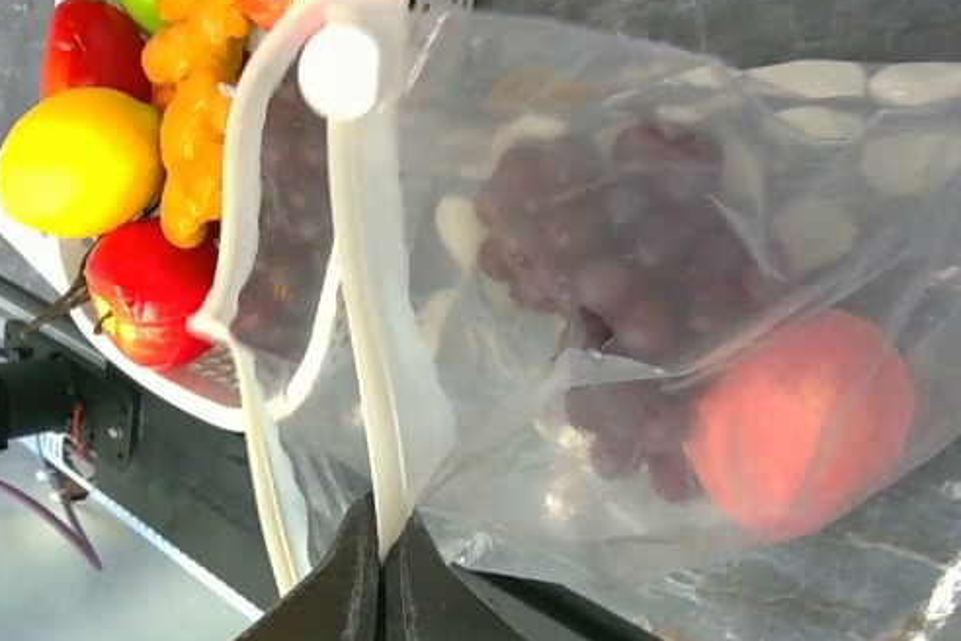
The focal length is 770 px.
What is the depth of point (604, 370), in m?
0.32
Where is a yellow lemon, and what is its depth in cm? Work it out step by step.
Location: (79, 170)
Opposite edges: (79, 88), (79, 237)
Apparent size = 237 - 88 = 149 px
Actual size ≈ 7.1 cm
Distance = focal length * actual size / apparent size = 770 * 7.1 / 149 = 36.7 cm
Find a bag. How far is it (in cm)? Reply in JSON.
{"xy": [647, 303], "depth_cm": 30.6}
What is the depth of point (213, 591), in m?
0.57
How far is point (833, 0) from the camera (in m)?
0.28
